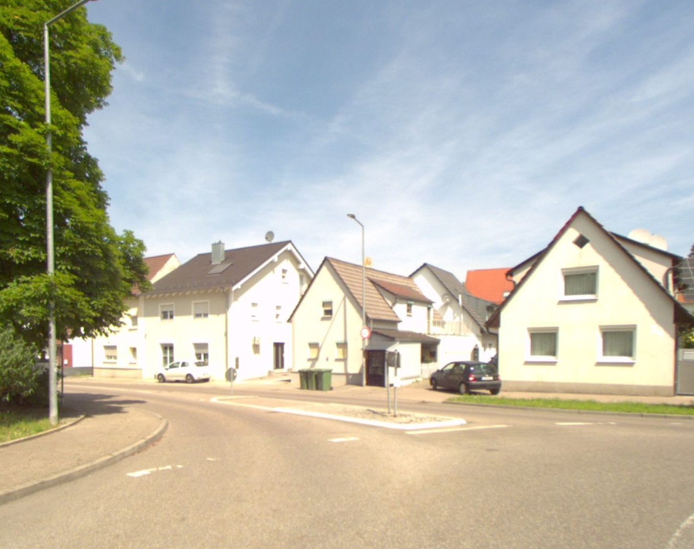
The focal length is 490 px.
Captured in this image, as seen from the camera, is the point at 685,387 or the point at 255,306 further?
the point at 255,306

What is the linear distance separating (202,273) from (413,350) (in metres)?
16.4

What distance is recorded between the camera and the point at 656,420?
1444 centimetres

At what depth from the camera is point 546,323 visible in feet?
73.5

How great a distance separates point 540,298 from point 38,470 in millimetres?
20832

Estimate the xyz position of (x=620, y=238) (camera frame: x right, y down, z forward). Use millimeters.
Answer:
(10981, -1229, 22830)

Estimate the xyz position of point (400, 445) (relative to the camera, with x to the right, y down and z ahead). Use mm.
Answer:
(1032, 3395, 9650)

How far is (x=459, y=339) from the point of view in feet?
108

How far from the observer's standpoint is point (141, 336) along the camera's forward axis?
3440cm

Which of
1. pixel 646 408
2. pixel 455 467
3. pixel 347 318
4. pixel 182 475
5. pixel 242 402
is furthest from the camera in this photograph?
pixel 347 318

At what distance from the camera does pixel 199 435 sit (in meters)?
10.2

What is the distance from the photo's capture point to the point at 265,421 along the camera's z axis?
507 inches

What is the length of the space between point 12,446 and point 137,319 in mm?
29831

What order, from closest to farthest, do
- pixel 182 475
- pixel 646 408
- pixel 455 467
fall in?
pixel 182 475 → pixel 455 467 → pixel 646 408

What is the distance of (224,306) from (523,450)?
24.5 metres

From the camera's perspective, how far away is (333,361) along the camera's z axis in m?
27.4

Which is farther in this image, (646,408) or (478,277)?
(478,277)

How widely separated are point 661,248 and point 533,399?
42.6ft

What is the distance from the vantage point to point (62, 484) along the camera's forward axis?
5.49 meters

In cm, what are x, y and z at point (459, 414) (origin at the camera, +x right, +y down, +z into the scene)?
(339, 434, 1536)

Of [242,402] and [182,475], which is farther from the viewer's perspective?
[242,402]

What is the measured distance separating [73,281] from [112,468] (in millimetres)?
5621

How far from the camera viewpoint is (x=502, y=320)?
23230 mm
